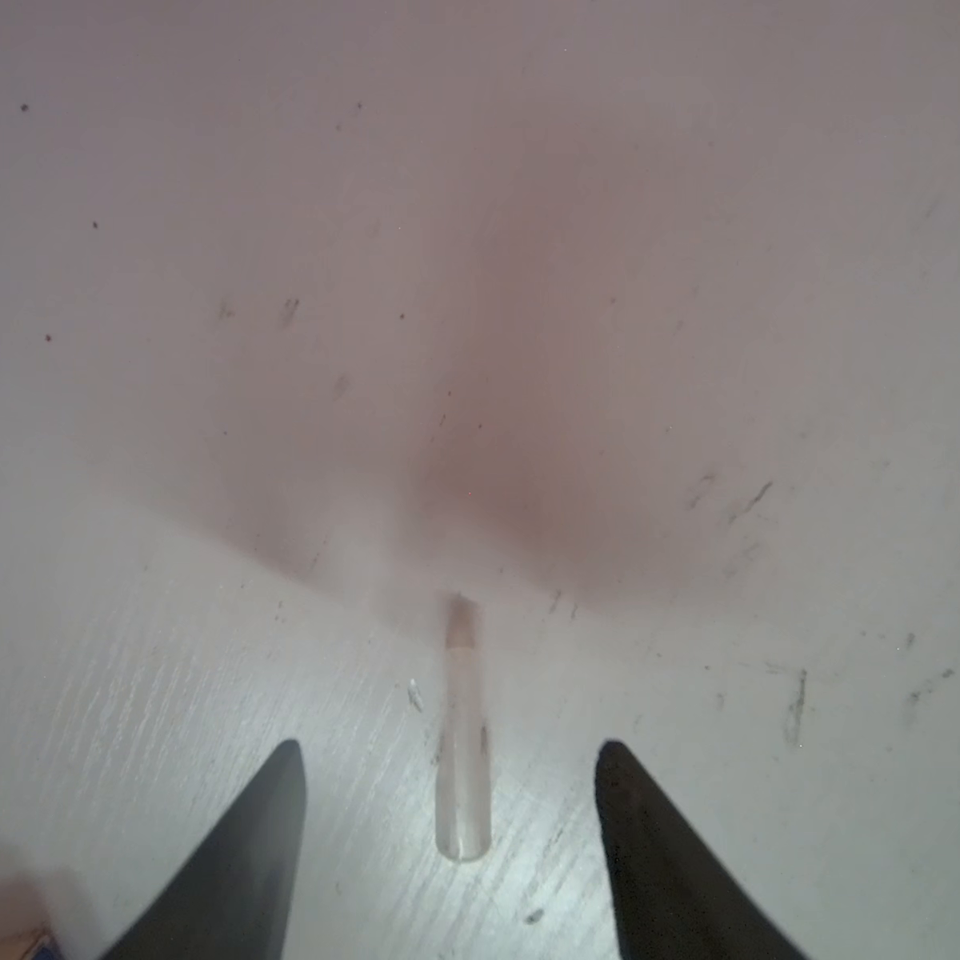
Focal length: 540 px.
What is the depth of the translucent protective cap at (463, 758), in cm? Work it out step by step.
Real size ≈ 6.1 cm
Opposite edges: (463, 597), (463, 862)
Apparent size = 862 - 597 = 265 px
Distance = focal length * real size / apparent size = 540 * 6.1 / 265 = 12.4 cm
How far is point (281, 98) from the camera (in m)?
0.11
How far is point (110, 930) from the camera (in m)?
0.13
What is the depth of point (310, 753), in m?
0.12
